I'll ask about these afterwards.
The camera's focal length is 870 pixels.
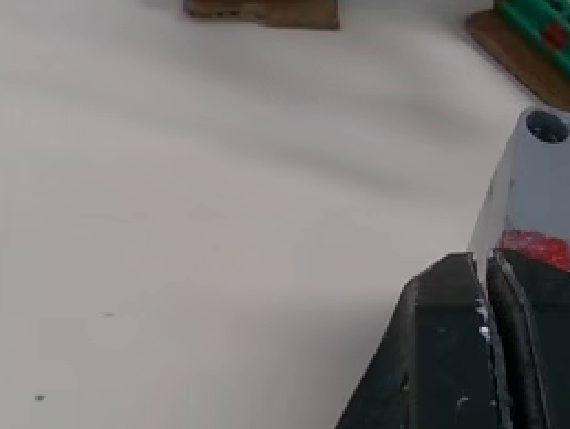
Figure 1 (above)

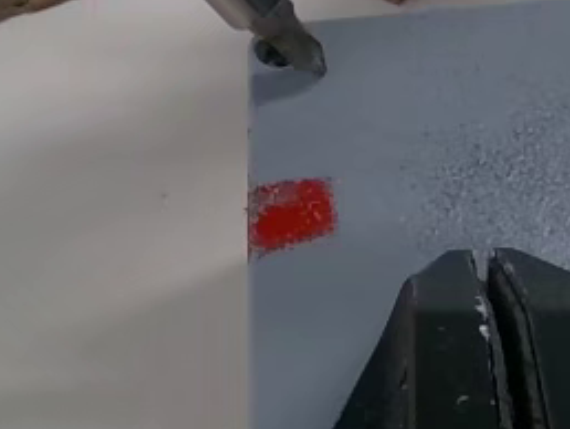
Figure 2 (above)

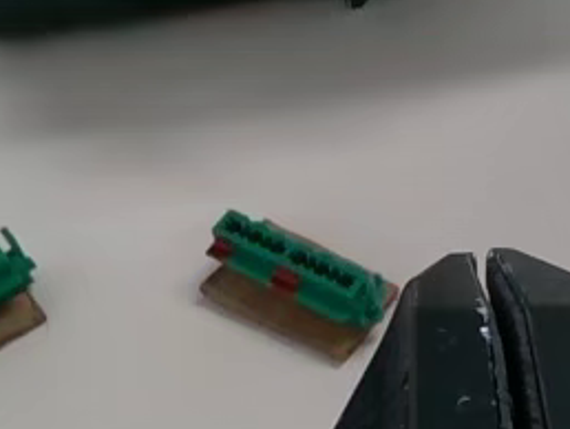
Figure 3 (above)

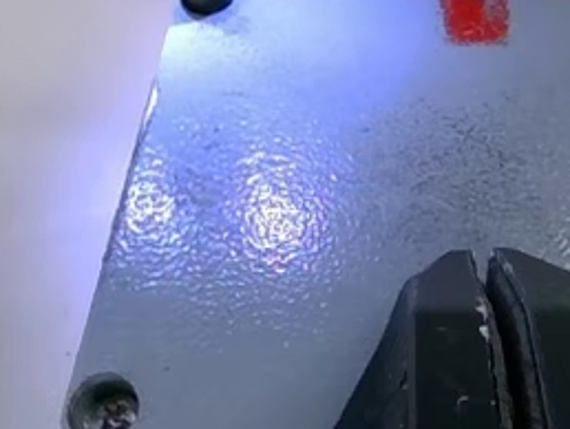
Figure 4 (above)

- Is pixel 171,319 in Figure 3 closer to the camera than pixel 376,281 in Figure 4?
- nope
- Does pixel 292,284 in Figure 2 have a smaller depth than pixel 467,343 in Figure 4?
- nope
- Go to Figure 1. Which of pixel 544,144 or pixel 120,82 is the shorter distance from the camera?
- pixel 544,144
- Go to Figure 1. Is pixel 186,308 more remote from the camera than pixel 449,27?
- nope
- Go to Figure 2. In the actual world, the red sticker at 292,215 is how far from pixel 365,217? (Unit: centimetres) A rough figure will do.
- 1 cm
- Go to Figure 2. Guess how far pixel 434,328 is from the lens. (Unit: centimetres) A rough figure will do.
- 8 cm
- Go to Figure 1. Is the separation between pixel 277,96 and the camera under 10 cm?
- nope
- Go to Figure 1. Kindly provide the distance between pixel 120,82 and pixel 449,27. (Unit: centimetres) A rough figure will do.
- 8 cm
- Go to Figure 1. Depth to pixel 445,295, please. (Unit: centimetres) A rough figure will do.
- 8 cm
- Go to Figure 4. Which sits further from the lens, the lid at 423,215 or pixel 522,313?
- the lid at 423,215
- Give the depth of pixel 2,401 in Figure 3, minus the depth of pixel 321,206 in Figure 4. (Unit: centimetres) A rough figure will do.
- 10 cm
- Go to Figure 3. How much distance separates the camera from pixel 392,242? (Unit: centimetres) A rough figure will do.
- 22 cm
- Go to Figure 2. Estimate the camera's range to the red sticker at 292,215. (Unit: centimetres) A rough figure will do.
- 11 cm
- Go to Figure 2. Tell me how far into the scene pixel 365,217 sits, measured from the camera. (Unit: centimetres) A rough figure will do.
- 11 cm
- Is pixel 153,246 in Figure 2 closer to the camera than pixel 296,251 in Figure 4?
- nope
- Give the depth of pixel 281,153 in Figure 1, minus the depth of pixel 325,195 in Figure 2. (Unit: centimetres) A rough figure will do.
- 9 cm
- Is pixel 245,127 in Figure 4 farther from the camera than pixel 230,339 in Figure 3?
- nope
